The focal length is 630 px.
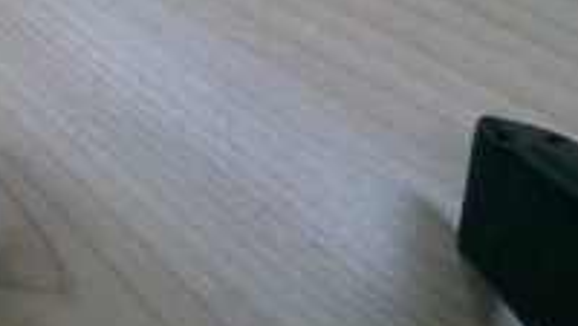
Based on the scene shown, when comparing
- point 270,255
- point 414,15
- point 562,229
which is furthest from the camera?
point 414,15

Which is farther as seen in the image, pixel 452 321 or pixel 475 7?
pixel 475 7

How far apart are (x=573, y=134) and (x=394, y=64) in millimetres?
34

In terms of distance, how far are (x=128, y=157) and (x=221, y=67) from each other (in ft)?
0.08

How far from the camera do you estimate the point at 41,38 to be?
4.53 inches

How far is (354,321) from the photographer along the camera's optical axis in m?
0.10

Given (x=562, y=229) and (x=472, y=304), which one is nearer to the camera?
(x=562, y=229)

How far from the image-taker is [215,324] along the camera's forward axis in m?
0.10

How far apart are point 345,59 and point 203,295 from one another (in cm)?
5.3

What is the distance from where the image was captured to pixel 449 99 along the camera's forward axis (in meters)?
0.12

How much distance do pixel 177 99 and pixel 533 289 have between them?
0.06 metres

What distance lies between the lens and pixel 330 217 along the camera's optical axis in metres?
0.11

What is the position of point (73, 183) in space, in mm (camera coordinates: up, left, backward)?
(-4, 37, -105)

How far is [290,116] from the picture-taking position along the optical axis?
0.12 meters

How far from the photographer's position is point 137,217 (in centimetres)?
10.4

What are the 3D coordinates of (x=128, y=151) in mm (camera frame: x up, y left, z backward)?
(2, 28, -109)

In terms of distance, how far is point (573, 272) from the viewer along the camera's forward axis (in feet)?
0.25

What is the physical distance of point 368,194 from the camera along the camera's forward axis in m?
0.11

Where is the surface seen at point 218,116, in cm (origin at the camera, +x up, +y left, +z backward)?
(0.8, 1.3, -11.5)

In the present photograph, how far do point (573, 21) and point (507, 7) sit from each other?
0.043ft

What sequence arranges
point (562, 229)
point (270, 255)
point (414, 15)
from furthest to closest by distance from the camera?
point (414, 15) > point (270, 255) > point (562, 229)

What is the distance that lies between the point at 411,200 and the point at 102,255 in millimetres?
53

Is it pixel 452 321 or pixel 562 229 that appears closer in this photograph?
pixel 562 229
